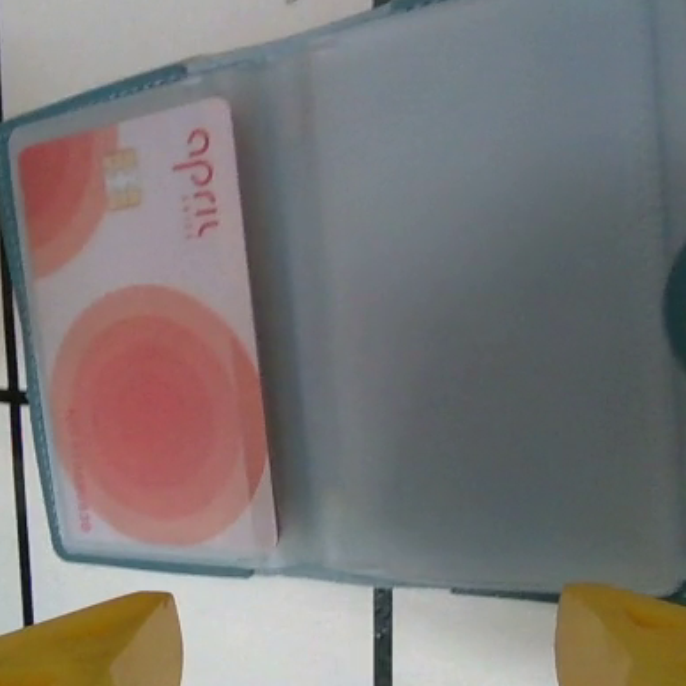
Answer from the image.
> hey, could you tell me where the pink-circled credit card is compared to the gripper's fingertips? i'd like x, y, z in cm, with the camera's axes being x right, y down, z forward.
-4.3, -3.0, 4.8
